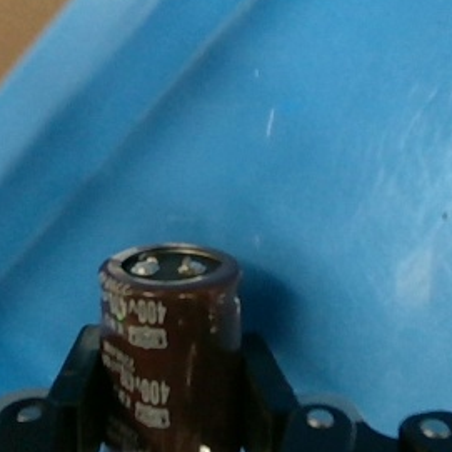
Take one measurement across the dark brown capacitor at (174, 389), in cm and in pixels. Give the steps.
Physical size ≈ 2.7 cm
Endpoints: (113, 391), (243, 388)
Size in pixels = √((243 - 113)² + (391 - 388)²) = 130 px
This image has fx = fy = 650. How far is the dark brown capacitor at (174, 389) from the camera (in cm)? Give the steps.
Distance from the camera = focal length × physical size / size in pixels = 650 × 2.7 / 130 = 13.5 cm
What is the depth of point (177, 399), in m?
0.127
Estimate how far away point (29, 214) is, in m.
0.157
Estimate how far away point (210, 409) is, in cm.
12.9
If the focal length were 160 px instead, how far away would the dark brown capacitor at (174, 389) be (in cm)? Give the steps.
Distance from the camera = focal length × physical size / size in pixels = 160 × 2.7 / 130 = 3.3 cm
